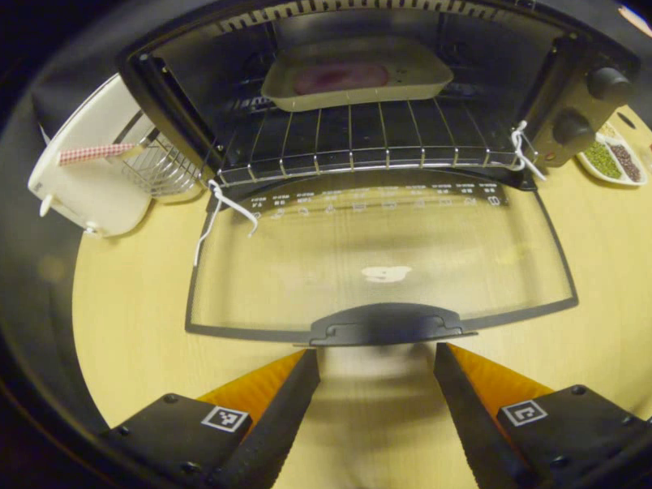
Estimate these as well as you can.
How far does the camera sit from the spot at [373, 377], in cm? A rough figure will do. I'd estimate 15 centimetres.
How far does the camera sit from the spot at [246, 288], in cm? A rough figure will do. I'd estimate 20 centimetres.
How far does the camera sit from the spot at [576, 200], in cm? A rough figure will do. I'd estimate 16 centimetres.
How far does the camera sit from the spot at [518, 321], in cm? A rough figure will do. I'd estimate 14 centimetres.
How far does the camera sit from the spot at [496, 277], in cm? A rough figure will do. I'd estimate 16 centimetres.
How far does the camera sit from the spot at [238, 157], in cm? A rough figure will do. I'd estimate 21 centimetres.
